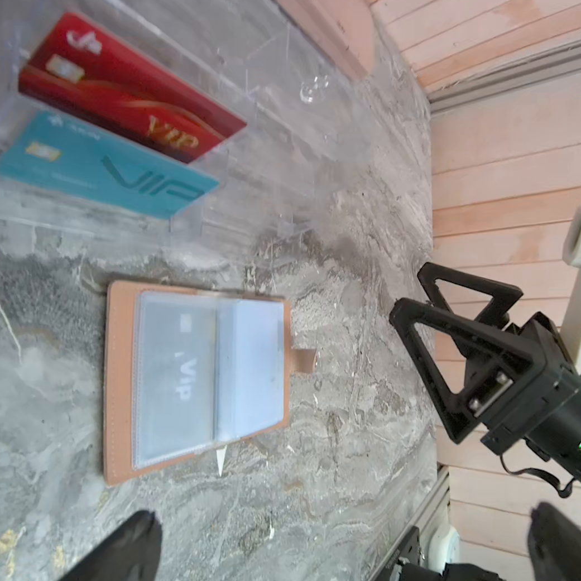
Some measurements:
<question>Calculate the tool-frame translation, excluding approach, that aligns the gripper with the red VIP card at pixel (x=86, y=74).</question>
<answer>10 centimeters left, 10 centimeters up</answer>
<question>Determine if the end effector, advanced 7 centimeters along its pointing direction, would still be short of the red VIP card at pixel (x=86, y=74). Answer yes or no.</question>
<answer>yes</answer>
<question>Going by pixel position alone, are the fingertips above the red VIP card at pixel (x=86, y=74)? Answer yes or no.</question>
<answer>no</answer>
